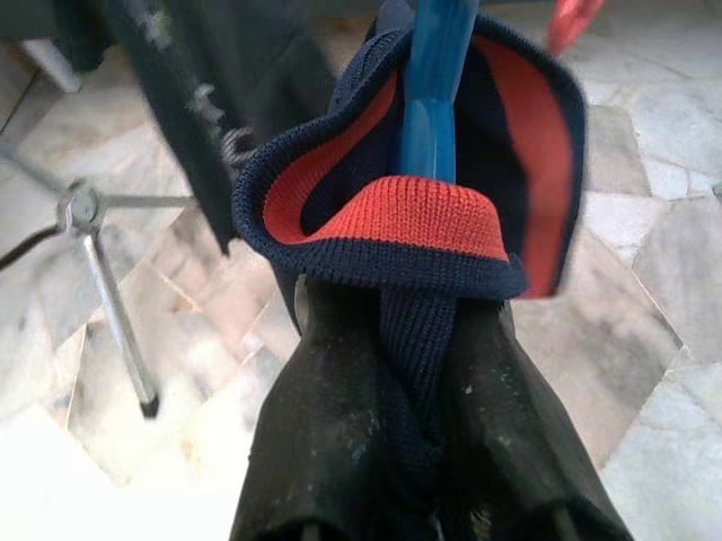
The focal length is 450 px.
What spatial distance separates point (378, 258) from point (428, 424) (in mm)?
24

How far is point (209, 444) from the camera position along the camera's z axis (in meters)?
0.759

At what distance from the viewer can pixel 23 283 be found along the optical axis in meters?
0.957

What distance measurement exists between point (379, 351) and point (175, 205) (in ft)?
2.957

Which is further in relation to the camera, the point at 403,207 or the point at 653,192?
the point at 653,192

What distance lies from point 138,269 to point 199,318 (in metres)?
0.190

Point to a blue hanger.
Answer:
(429, 102)

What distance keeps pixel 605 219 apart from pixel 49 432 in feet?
3.650

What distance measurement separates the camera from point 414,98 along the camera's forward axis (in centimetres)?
9.5

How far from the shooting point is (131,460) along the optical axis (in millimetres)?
762

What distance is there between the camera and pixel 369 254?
0.200ft

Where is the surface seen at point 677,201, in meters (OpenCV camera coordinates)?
(0.623, -0.145, 0.887)

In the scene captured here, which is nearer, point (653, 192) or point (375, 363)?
point (375, 363)

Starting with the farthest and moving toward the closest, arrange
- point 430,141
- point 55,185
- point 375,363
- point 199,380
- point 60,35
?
point 199,380
point 55,185
point 60,35
point 430,141
point 375,363

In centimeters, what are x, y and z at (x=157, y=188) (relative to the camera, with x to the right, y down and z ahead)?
(-47.2, -19.7, 103.8)

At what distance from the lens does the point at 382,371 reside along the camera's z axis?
6.2 centimetres

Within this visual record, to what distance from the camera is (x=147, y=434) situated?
2.556 feet

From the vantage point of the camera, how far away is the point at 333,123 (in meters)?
0.087
